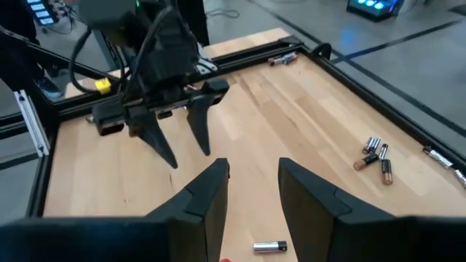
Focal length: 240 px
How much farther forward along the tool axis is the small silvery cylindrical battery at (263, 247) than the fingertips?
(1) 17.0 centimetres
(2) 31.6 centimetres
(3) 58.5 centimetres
(1)
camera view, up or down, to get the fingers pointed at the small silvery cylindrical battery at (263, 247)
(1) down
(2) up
(1)
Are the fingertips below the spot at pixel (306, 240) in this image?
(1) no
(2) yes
(1)
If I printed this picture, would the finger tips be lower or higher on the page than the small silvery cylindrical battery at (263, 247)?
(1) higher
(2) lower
(1)
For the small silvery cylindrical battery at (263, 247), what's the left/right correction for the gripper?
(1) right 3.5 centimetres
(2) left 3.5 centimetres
(1)
